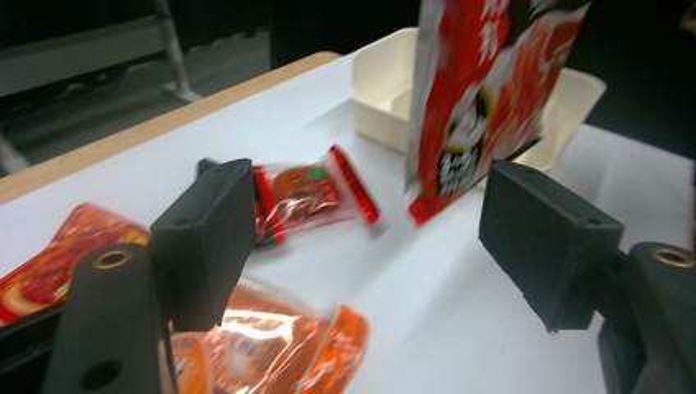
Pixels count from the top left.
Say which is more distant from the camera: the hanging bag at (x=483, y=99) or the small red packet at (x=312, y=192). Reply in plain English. From the camera's viewpoint, the farther of the hanging bag at (x=483, y=99) and the small red packet at (x=312, y=192) is the small red packet.
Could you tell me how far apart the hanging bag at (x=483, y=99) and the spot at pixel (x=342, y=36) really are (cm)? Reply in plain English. Taking depth into account, the hanging bag at (x=483, y=99) and the spot at pixel (x=342, y=36) are 127.0 cm apart.
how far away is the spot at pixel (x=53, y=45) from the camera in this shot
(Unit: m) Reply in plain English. The range from the camera to the spot at pixel (x=53, y=45) is 1.331 m.
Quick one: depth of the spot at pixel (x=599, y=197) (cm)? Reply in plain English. The spot at pixel (x=599, y=197) has a depth from the camera of 36.8 cm.
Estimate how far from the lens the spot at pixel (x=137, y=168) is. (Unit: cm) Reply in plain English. The spot at pixel (x=137, y=168) is at a depth of 36.7 cm.
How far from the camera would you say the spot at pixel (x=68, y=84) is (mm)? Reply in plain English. Seen from the camera, the spot at pixel (x=68, y=84) lies at a depth of 1716 mm.
